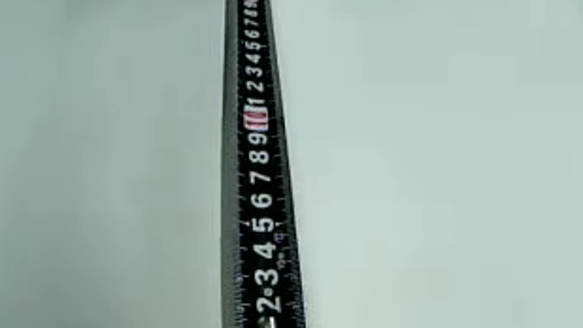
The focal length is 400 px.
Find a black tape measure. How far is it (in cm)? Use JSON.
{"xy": [266, 285], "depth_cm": 13.3}
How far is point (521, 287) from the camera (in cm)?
14.8
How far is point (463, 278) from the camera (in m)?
0.150
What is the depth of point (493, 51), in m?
0.242
